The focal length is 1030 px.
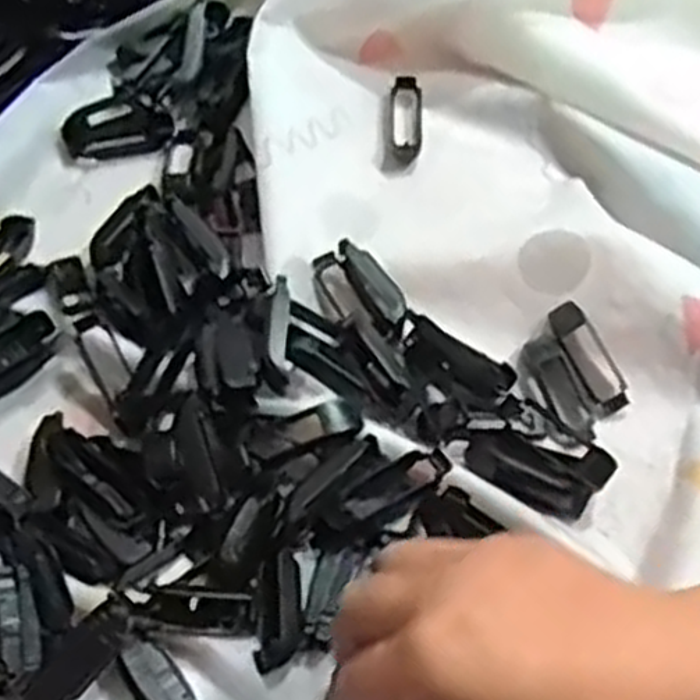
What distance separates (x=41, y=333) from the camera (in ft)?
1.530

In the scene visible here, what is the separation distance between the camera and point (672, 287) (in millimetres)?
468

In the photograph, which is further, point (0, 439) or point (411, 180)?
point (411, 180)

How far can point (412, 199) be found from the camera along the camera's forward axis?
538 mm

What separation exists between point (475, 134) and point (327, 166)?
0.269 feet

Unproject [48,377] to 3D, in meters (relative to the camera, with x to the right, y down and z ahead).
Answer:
(-0.140, 0.013, 0.480)

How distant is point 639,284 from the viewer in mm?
471

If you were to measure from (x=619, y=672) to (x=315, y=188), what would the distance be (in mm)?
309

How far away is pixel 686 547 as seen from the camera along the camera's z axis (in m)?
0.413

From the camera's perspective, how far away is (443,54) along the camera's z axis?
58.7 centimetres

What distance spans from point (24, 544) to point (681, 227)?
1.084ft

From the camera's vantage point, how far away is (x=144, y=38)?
58.7cm

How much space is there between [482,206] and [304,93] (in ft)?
0.357

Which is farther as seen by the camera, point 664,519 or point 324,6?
point 324,6

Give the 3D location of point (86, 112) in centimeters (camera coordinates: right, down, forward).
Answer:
(-13.9, -12.5, 56.5)

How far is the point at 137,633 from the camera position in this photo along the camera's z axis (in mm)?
391

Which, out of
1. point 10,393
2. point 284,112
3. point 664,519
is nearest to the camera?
point 664,519

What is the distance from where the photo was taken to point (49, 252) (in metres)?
0.523

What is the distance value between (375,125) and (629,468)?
0.233 m

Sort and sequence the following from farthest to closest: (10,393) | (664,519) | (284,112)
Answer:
1. (284,112)
2. (10,393)
3. (664,519)

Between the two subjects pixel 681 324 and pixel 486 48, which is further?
pixel 486 48

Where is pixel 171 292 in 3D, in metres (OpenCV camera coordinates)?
(-0.082, -0.026, 0.484)

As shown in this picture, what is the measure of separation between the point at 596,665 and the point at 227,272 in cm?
27.7
